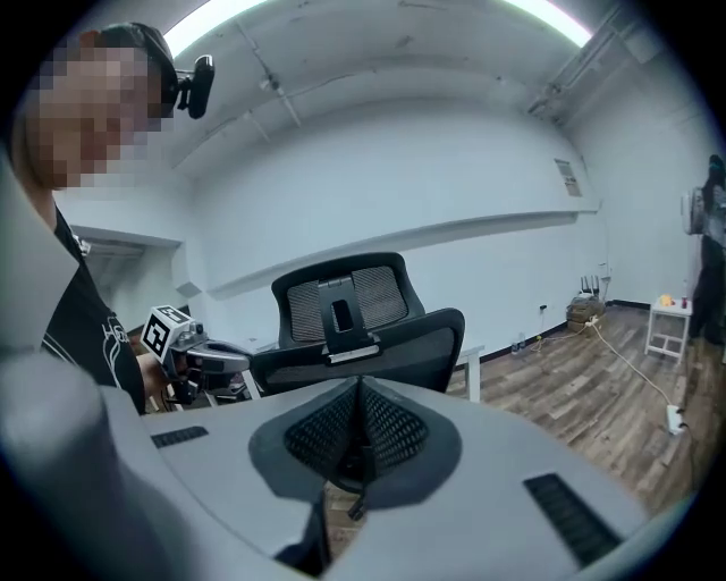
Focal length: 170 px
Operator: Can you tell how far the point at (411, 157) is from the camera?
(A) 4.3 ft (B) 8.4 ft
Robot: (A) 4.3 ft
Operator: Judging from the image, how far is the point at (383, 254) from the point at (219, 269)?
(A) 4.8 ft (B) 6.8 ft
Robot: (B) 6.8 ft
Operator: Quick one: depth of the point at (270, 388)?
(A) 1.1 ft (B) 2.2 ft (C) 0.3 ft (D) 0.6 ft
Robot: (A) 1.1 ft
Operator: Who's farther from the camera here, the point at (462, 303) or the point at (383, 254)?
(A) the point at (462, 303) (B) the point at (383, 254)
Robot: (A) the point at (462, 303)
